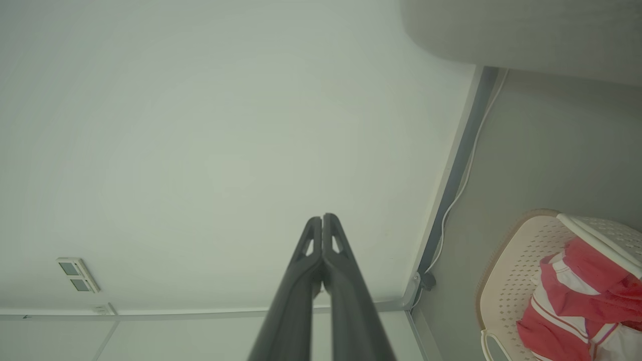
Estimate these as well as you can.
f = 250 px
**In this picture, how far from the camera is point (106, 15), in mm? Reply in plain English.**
From the lens, point (106, 15) is about 503 mm away.

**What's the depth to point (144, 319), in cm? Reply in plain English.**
The distance from the camera to point (144, 319) is 99.6 cm.

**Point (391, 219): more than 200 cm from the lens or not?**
No

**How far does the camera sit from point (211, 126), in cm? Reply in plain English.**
Point (211, 126) sits 65.2 cm from the camera.

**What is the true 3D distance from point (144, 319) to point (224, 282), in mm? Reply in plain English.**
Measured point to point, point (144, 319) and point (224, 282) are 398 mm apart.

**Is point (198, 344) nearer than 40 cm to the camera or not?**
No

